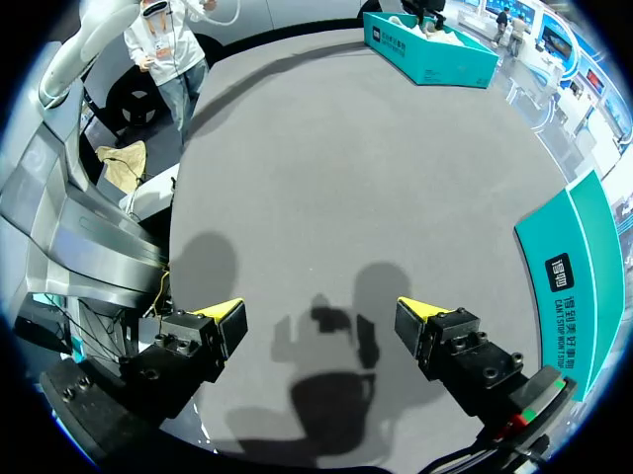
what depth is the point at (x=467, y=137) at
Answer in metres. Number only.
0.328

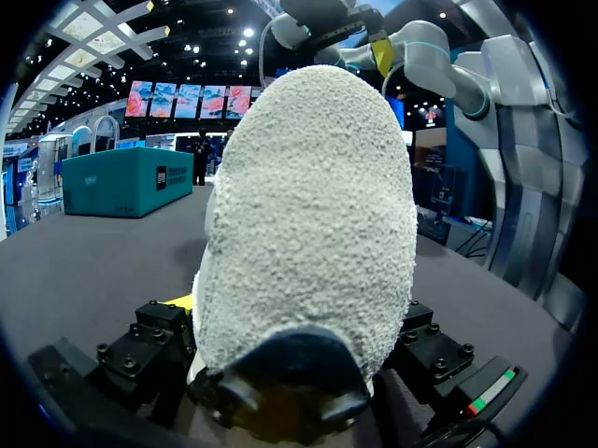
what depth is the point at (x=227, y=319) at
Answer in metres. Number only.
0.045

